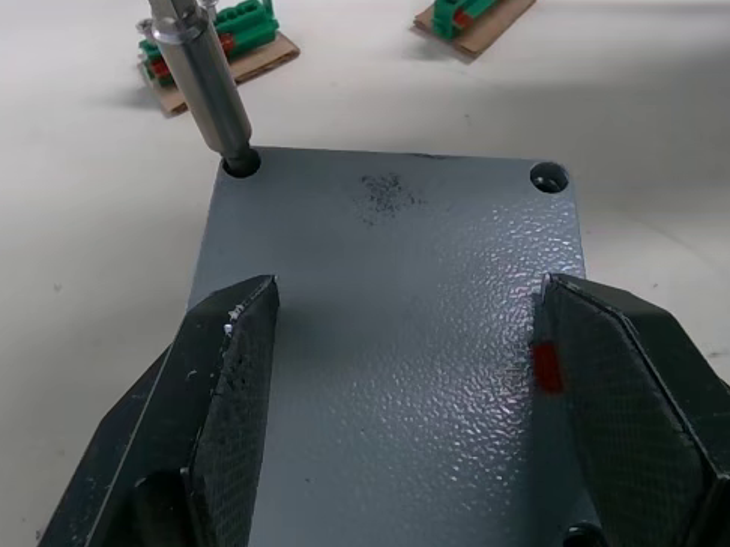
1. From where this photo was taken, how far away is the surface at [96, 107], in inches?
7.9
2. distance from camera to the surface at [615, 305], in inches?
3.1
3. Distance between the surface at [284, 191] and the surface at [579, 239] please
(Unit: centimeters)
5.3
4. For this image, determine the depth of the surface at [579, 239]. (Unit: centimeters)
10.5
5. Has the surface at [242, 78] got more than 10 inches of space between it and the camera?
No
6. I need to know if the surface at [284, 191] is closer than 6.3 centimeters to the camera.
No
